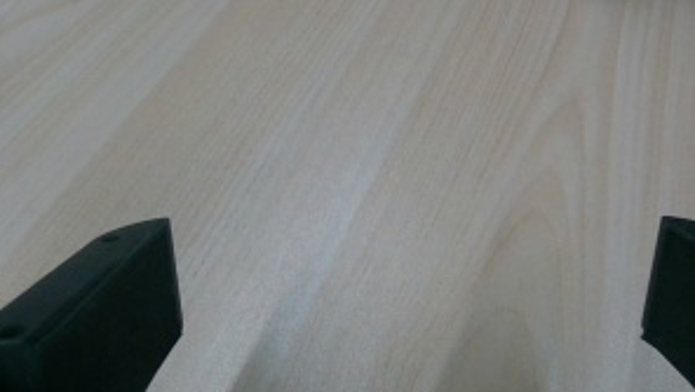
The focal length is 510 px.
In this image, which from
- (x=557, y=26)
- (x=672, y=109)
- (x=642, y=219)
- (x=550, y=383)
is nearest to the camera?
(x=550, y=383)

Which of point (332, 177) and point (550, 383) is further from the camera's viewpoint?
point (332, 177)

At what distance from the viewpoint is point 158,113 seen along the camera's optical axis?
0.164 metres

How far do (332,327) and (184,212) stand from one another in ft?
0.176

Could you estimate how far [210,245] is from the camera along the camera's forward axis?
139 mm

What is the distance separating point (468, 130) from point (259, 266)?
75 mm

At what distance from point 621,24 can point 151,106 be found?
6.51 inches

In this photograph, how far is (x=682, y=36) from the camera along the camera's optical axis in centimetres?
17.5

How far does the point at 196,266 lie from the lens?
0.136 metres

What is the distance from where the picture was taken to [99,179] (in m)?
0.152

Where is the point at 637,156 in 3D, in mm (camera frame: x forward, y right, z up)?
(149, 87, 12)

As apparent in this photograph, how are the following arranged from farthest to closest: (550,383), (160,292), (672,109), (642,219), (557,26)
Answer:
1. (557,26)
2. (672,109)
3. (642,219)
4. (550,383)
5. (160,292)

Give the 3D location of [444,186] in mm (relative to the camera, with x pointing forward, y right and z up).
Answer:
(146, 28, 3)

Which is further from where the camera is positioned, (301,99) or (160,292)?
(301,99)

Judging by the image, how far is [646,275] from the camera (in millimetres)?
129

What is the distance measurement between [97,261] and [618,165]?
138 mm

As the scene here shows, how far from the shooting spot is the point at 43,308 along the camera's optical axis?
6.4 cm

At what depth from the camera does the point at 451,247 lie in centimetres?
13.5

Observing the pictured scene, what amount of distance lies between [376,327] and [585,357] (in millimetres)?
50

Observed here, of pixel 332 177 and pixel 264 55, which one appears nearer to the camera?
pixel 332 177

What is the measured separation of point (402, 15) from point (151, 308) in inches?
5.60

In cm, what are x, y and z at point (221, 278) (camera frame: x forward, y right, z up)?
(13.4, -3.2, -2.1)

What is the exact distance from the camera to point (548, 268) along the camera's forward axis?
0.429ft
